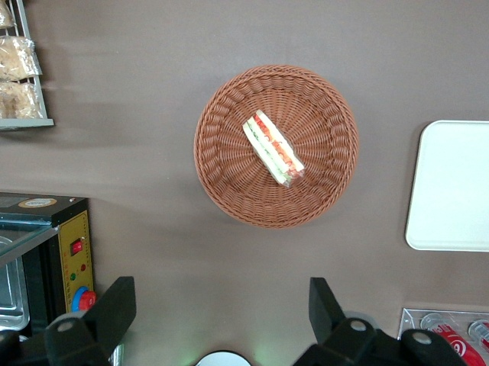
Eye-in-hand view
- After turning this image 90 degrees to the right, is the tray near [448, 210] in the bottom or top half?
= bottom
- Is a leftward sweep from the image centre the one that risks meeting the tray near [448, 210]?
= no
